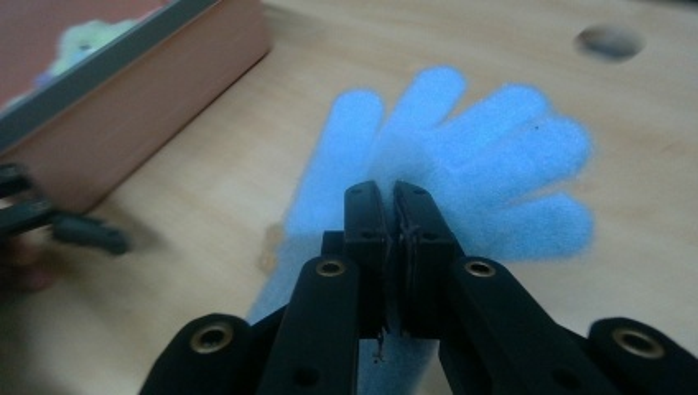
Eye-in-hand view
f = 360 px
**Question:** Going by depth from the camera, is pixel (229, 158) the nearer one relative to pixel (241, 242)? Yes or no?
**Answer:** no

**Question:** Is the distance from the camera to pixel (660, 344) smaller than the distance from the camera to pixel (578, 119)? Yes or no?
**Answer:** yes

**Question:** Say the depth of pixel (175, 61). Report lengths in cm. Reply in plain English.
**Answer:** The camera is 26.1 cm from pixel (175, 61).

**Question:** Compute the norm of the vector from pixel (241, 242) to pixel (649, 104). Report lengths in cm. Reply in plain English.
**Answer:** It's about 31.8 cm.

**Question:** Not the pixel distance, the real one: how far is pixel (578, 119) from pixel (175, 61) in cm? Reply in plain English.
**Answer:** Best guess: 30.3 cm.

**Question:** Which one is less deep in the scene, pixel (649, 104) or pixel (147, 338)? Reply in plain English.
**Answer:** Pixel (147, 338) is in front.

